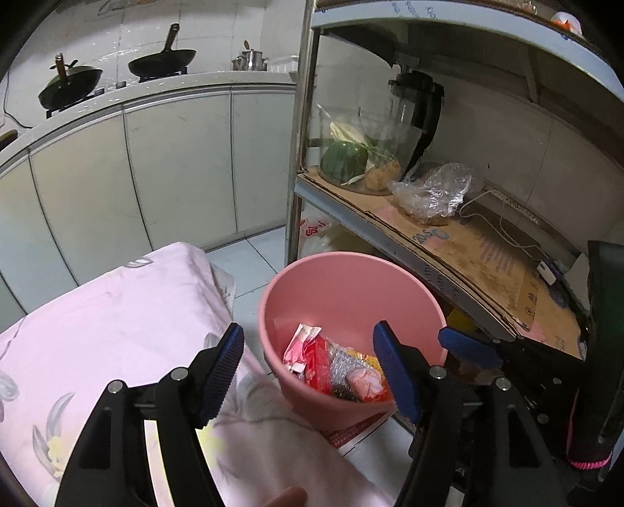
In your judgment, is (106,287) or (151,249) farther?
(151,249)

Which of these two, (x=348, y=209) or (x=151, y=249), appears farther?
(x=151, y=249)

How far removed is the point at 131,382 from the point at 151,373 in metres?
0.027

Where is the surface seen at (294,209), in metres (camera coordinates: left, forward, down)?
(0.038, 0.575, -0.136)

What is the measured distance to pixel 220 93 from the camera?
641 mm

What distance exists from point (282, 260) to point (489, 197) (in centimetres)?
84.5

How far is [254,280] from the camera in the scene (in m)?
0.957

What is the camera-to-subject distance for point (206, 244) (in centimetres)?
99.2

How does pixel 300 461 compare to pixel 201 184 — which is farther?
pixel 201 184

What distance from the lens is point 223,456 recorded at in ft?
0.459

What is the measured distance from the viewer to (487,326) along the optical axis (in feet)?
0.878

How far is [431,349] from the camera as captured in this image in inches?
9.96

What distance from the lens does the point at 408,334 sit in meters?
0.320

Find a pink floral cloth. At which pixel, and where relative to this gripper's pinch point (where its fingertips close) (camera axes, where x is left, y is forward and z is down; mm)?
(117,312), offset (237, 91, 23)

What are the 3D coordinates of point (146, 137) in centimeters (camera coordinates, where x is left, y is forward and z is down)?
(54.2, 57.5, -42.5)

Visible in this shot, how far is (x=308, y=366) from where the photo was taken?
34.9cm

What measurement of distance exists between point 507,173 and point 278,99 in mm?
838

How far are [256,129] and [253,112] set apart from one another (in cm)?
7.0
